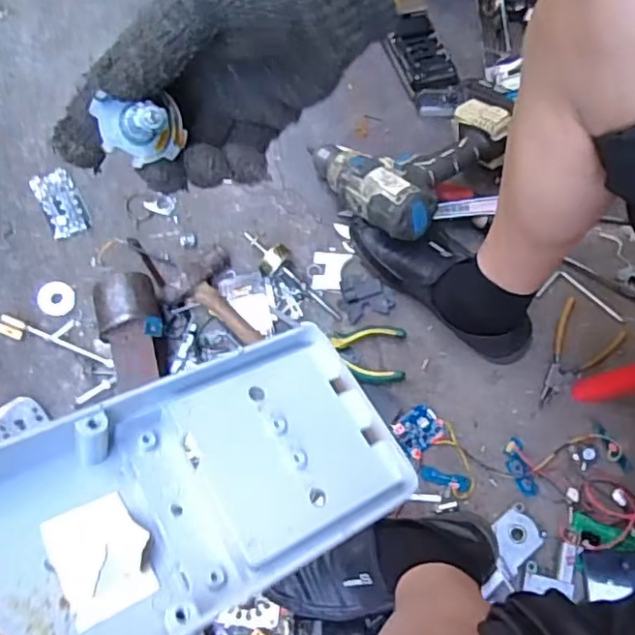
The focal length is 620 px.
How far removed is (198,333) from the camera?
780 millimetres

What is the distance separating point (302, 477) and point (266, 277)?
58.9 cm

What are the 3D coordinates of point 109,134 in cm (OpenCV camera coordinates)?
(-10.1, -8.9, 30.1)

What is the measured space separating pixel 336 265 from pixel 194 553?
2.006 ft

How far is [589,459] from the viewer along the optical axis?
71.5 cm

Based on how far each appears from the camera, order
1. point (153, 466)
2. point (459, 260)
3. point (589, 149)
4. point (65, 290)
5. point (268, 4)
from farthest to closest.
1. point (65, 290)
2. point (459, 260)
3. point (589, 149)
4. point (268, 4)
5. point (153, 466)

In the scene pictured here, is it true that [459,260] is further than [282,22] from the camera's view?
Yes

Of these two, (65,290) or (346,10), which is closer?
(346,10)

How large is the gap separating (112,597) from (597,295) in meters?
0.725

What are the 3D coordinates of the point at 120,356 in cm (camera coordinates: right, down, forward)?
(-23.5, 4.7, 73.7)

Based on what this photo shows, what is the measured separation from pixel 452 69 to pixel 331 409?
0.752 m

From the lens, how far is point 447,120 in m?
0.871

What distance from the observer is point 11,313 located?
0.791m

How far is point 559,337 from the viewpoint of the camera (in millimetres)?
758

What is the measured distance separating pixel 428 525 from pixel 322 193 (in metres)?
0.443

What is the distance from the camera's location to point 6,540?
0.681 feet

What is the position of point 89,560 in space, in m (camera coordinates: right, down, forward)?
(-0.077, 0.083, 0.209)

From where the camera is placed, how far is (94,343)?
796 millimetres

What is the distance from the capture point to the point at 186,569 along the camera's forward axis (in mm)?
213

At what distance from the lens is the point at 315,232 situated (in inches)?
32.60

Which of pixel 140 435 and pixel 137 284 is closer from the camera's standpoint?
pixel 140 435

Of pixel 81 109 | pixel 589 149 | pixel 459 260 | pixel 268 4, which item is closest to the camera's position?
pixel 268 4
